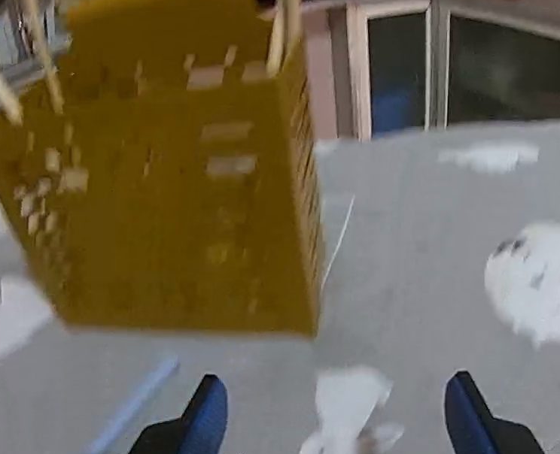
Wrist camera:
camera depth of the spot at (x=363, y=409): 18.3 centimetres
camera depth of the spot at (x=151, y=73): 23.4 centimetres
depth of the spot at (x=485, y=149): 33.4 centimetres
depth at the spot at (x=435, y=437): 16.5 centimetres
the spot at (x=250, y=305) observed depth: 21.6 centimetres
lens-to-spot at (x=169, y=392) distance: 20.5 centimetres
